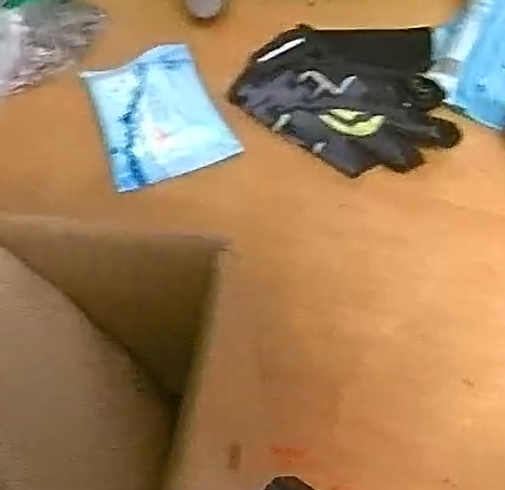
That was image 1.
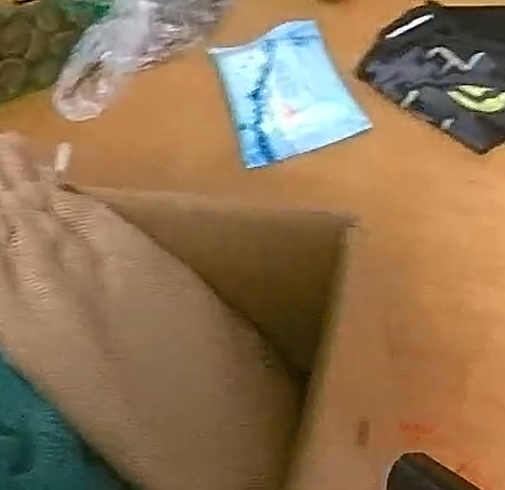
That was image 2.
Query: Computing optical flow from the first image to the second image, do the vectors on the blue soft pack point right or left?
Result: right
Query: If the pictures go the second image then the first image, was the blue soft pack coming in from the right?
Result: yes
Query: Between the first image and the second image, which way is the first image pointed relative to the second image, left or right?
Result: right
